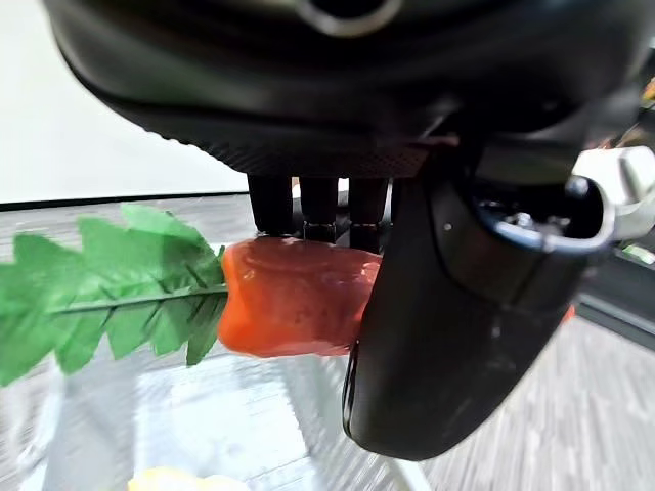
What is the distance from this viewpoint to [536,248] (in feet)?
0.166

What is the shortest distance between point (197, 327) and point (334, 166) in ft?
0.231

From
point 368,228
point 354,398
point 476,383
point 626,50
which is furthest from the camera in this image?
point 368,228

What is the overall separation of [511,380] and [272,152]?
70mm

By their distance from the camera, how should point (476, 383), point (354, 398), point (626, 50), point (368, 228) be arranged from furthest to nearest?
point (368, 228)
point (354, 398)
point (476, 383)
point (626, 50)

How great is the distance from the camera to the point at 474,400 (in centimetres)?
7.2

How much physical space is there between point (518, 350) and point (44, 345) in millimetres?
116

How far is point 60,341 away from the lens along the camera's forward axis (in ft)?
0.272

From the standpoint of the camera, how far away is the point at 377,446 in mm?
92

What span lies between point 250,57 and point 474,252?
46mm

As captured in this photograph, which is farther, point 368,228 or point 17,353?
point 368,228

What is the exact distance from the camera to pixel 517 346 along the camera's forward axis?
0.062 m

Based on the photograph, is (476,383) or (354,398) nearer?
(476,383)

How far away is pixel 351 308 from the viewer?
96mm

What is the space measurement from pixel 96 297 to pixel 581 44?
116mm

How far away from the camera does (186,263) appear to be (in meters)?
0.100

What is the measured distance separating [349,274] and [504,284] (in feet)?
0.177

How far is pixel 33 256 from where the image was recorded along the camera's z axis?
0.258 feet

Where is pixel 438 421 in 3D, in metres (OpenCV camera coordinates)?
(0.024, 0.041, 0.078)

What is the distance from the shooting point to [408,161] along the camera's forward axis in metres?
0.063

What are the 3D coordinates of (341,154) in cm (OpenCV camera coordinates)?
(0.0, -2.0, 6.1)

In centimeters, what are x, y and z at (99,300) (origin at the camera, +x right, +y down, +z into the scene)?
(-6.7, 1.2, 8.6)
